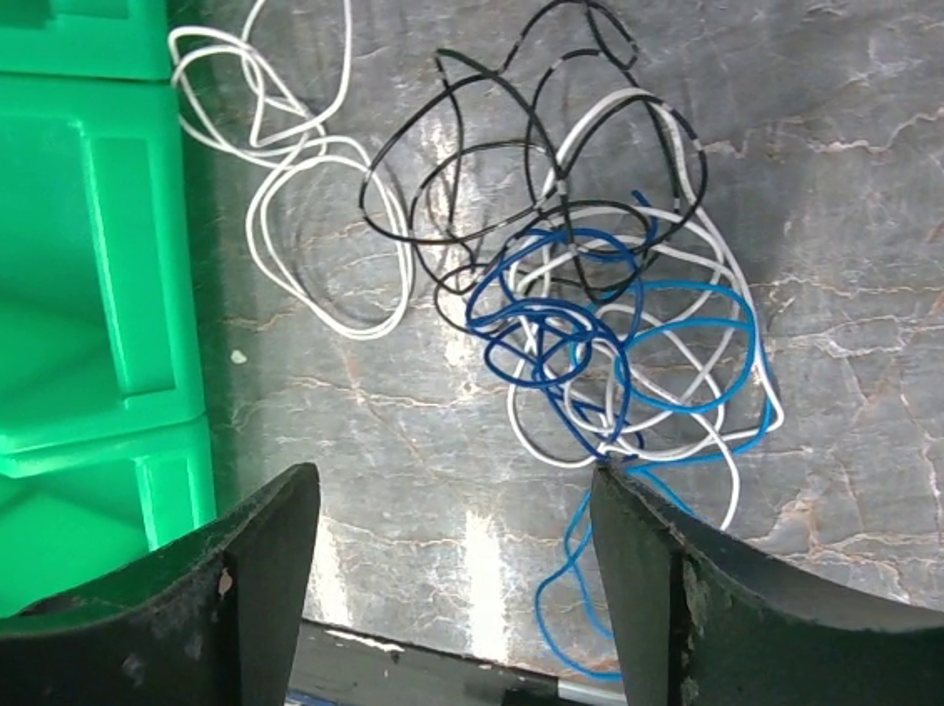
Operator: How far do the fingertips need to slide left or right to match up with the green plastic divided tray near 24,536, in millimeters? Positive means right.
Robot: -225
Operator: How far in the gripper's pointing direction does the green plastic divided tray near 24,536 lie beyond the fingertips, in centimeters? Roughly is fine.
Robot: 8
